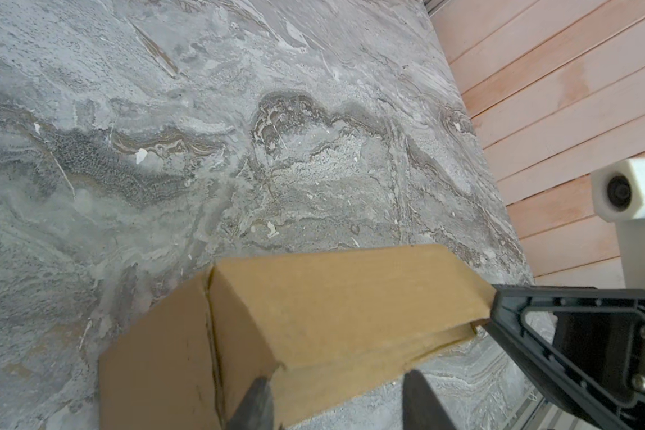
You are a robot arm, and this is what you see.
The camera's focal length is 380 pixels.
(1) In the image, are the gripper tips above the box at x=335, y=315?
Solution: Nope
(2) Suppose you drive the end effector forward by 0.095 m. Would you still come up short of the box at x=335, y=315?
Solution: Nope
